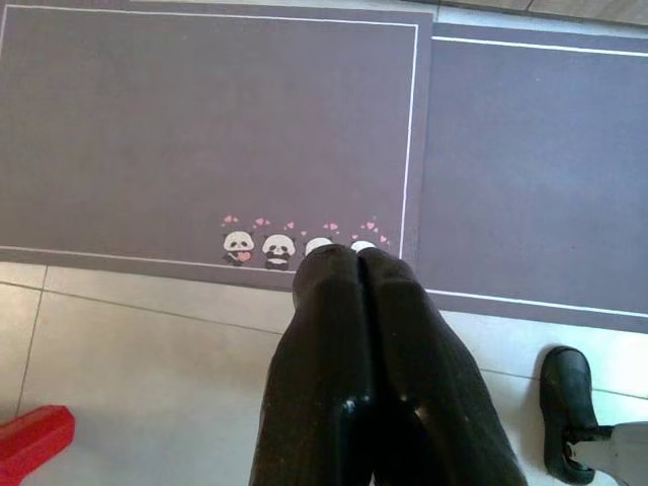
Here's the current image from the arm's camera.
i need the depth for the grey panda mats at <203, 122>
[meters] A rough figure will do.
approximately 0.66 m
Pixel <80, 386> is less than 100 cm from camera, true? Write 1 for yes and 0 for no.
1
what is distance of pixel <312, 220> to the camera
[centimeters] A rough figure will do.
approximately 64 cm
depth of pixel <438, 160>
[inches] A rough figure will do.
approximately 25 in
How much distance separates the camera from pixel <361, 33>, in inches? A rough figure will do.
approximately 26 in
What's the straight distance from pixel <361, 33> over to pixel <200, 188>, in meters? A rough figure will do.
approximately 0.36 m
